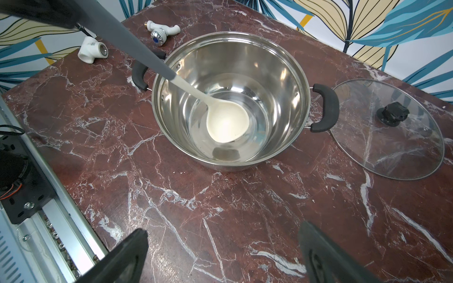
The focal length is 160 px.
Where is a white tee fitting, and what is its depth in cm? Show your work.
Location: (93, 49)
Endpoints: (88, 63), (98, 42)
Apparent span = sqrt((98 - 88)**2 + (63 - 42)**2) = 23 px
Actual span ~ 6.4 cm
Distance from the camera = focal length * actual span / apparent span = 160 * 6.4 / 23 = 44.5 cm
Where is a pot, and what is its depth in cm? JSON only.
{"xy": [236, 66], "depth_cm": 35.3}
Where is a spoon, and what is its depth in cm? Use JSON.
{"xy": [227, 119], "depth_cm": 28.5}
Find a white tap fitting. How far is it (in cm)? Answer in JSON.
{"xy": [161, 31], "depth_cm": 46.1}
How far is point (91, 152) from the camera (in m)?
0.347
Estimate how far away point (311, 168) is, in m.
0.330
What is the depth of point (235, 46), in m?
0.331
